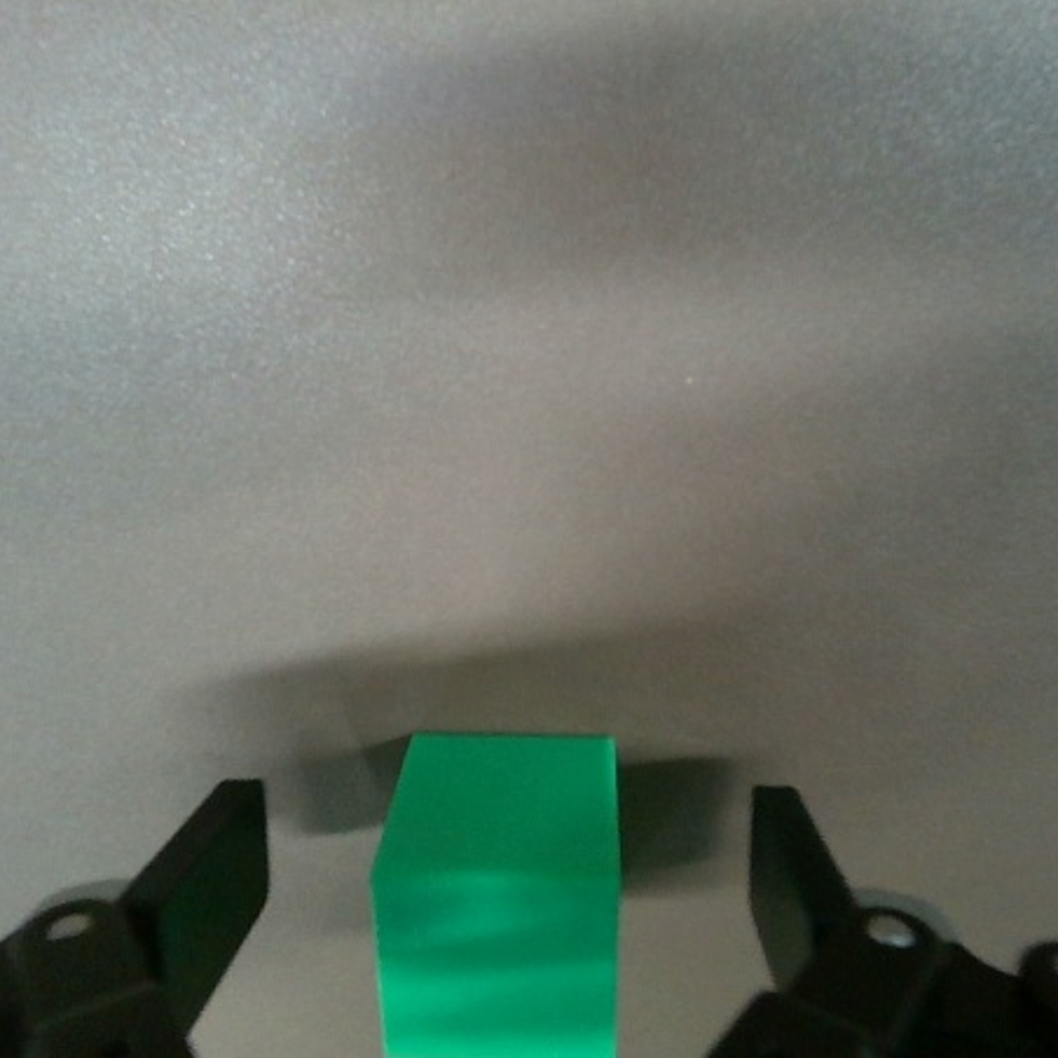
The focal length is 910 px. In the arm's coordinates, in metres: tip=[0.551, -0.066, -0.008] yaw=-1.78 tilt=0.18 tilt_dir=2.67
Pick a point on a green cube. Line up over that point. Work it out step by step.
Green cube: pixel (502, 904)
Going straight down, the gripper lands at: (509, 849)
Offset right in the picture ≈ 0.003 m
Offset up in the picture ≈ 0.018 m, ignoring height (the point only appears below the landing spot because of the viewpoint)
Picture right, in the arm's axes = (cos(yaw), sin(yaw)) = (cos(-1.78), sin(-1.78)) = (-0.208, -0.978)
Picture up, in the arm's axes = (-sin(yaw), cos(yaw)) = (0.978, -0.208)
Move = offset right × picture right + offset up × picture up = 0.003 × (-0.208, -0.978) + 0.018 × (0.978, -0.208) = (0.017, -0.007) m
New position = tip + move = (0.551, -0.066) + (0.017, -0.007) = (0.568, -0.073) m
Length of the move = √(0.017² + (-0.007)²) = 0.018 m
Lined up before moving (within 0.02 m)? 0.018 < 0.02, so yes
